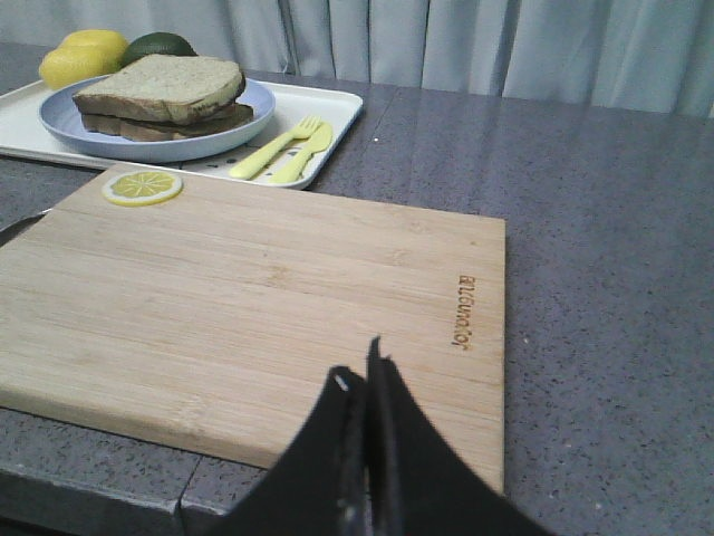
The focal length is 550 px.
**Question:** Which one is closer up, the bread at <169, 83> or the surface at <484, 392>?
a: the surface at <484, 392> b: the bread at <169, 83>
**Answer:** a

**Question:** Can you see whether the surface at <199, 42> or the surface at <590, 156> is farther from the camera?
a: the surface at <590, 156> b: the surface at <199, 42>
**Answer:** b

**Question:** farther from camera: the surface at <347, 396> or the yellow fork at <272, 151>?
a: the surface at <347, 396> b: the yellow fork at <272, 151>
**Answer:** b

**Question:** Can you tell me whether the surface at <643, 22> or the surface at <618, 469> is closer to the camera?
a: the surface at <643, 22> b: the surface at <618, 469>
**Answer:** b

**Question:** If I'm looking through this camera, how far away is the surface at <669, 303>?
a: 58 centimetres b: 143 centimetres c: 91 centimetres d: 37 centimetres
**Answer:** d

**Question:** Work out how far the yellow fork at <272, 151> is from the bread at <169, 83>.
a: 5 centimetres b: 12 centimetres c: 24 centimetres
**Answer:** b

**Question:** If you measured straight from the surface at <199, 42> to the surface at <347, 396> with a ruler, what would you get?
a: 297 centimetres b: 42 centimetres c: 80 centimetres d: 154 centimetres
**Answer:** c

